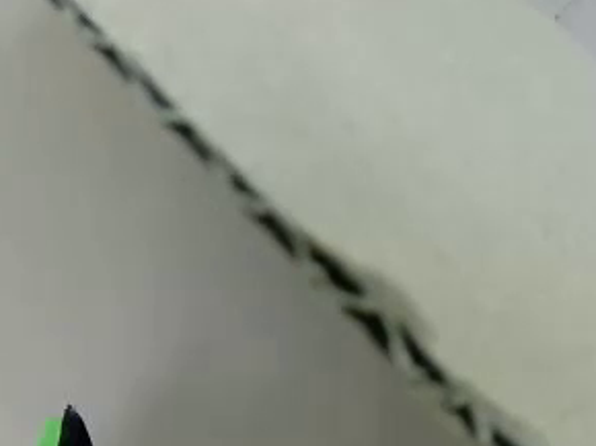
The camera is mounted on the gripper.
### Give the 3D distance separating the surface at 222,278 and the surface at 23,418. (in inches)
3.7

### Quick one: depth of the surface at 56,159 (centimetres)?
26.0

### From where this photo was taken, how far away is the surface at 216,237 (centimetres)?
25.2

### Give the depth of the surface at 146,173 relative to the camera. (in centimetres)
25.5

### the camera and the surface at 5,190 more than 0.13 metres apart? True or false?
True

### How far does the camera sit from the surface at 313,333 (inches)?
9.7

